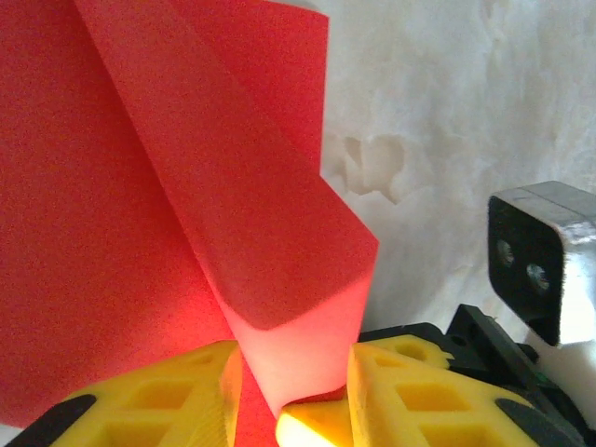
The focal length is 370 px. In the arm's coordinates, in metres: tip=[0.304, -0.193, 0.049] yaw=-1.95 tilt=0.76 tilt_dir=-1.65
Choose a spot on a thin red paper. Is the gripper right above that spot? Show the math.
Thin red paper: at (296, 311)
Where the gripper would land: (271, 344)
Error right in the picture ≈ 0.005 m
Error up in the picture ≈ 0.009 m
Picture right, in the arm's axes = (cos(yaw), sin(yaw)) = (cos(-1.95), sin(-1.95)) = (-0.370, -0.929)
Picture up, in the arm's axes = (-sin(yaw), cos(yaw)) = (0.929, -0.370)
Move = error right × picture right + error up × picture up = 0.005 × (-0.370, -0.929) + 0.009 × (0.929, -0.370) = (0.007, -0.008) m
Target = tip + move = (0.304, -0.193) + (0.007, -0.008) = (0.311, -0.201) m
Distance to move = √(0.007² + (-0.008)²) = 0.011 m
Lined up (within 0.02 m)? 0.011 < 0.02, so yes
